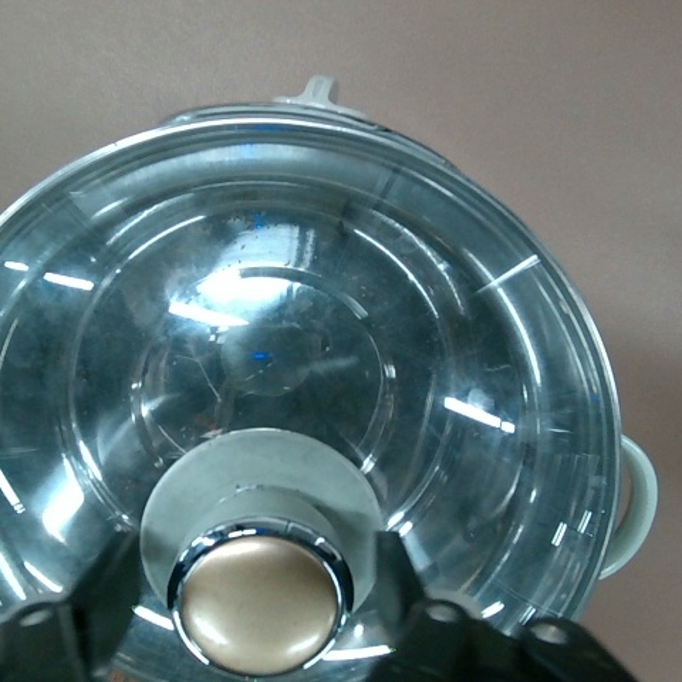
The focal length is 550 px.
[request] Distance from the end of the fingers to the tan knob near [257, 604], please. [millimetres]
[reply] Approximately 31 mm.
